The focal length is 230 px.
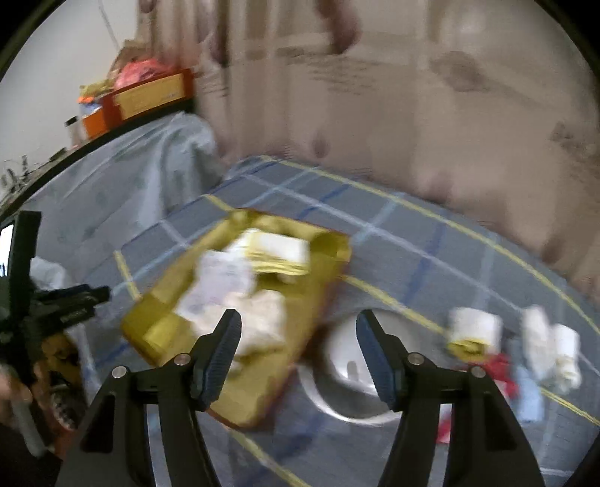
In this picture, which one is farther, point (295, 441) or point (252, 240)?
point (252, 240)

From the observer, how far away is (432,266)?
0.298 metres

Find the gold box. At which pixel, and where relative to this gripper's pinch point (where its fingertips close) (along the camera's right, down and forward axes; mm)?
(157, 322), offset (-173, 48, 105)

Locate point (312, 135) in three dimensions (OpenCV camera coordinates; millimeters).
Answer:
(34, -282, 503)

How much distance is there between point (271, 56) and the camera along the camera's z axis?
392 mm

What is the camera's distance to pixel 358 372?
0.168 meters

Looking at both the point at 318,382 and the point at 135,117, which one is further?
the point at 135,117

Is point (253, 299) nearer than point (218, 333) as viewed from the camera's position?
No

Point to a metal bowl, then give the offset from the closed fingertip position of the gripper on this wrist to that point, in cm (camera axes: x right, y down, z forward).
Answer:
[349, 375], offset (4.0, 6.4, 3.9)

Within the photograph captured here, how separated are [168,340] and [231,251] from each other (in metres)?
0.147

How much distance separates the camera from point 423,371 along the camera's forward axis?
0.204 ft

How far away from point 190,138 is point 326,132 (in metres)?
0.544

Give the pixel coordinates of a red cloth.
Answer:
(495, 367)

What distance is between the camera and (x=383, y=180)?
1.482 feet

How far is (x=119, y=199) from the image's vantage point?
1.999ft

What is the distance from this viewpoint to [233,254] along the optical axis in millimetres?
302

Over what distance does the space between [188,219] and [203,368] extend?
384mm

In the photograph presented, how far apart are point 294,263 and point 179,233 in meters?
0.230

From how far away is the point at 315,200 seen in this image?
425mm

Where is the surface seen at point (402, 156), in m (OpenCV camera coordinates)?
(0.203, -0.189, 0.390)
